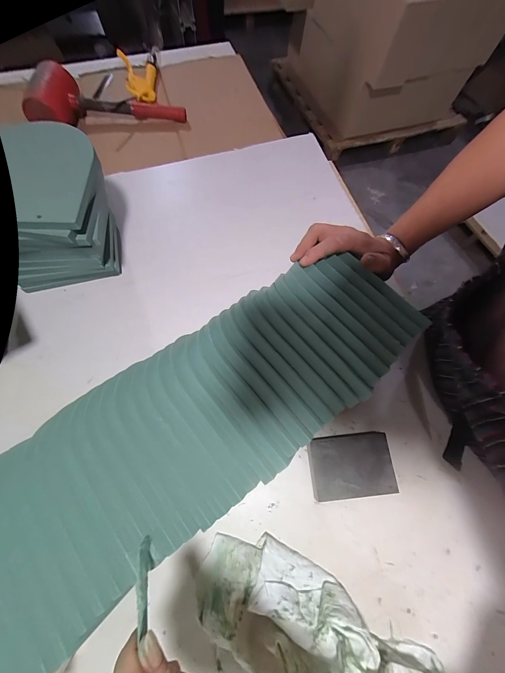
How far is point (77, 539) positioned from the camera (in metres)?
0.203

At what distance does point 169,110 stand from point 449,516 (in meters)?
0.898

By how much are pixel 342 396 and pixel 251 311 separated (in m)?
0.129

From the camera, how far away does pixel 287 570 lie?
28.9 centimetres

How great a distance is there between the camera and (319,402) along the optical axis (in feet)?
0.814

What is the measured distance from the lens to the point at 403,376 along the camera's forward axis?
1.238ft

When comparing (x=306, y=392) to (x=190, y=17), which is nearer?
(x=306, y=392)

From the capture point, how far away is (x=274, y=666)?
0.246m

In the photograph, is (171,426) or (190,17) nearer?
(171,426)

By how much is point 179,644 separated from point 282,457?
0.803 ft

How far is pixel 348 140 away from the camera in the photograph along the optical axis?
1.892 m

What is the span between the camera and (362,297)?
0.296 metres

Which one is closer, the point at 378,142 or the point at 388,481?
the point at 388,481

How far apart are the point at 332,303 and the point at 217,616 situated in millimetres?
344

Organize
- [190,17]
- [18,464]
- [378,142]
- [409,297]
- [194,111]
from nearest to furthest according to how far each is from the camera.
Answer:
1. [18,464]
2. [194,111]
3. [190,17]
4. [409,297]
5. [378,142]

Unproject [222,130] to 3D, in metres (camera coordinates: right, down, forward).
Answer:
(-0.111, -0.759, 0.943)

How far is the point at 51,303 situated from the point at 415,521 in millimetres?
598

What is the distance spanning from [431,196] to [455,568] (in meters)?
0.452

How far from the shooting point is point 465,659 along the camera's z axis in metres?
0.277

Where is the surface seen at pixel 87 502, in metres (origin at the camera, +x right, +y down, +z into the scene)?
(-0.136, 0.137, 0.210)

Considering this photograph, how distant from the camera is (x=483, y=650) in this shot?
0.918 feet

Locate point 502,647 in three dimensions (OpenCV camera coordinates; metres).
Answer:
(0.274, 0.342, 0.281)

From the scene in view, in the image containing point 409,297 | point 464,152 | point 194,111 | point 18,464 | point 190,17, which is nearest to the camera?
point 18,464
